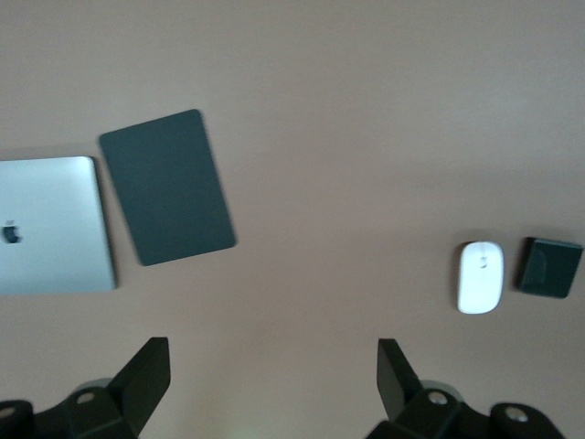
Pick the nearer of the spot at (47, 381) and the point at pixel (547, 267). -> the point at pixel (547, 267)
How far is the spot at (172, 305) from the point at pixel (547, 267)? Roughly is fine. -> 57 centimeters
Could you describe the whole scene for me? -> A closed silver laptop and a dark rectangular mat lie on the left side of a plain, light beige-grey surface. On the right, a white computer mouse sits beside a small dark squarish object. Two black gripper fingers reach in from the bottom edge.
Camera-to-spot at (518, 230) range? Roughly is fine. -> 52 centimeters
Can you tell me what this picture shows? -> It shows a plain surface from above with a silver laptop, a dark mat, a white mouse and a small dark box-like object, with black gripper parts along the bottom.
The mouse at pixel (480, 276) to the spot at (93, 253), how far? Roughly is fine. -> 58 centimeters
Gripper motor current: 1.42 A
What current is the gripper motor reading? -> 1.42 A
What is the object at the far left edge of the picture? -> It is a closed silver laptop with an apple-shaped logo on its lid, partly cut off by the edge.
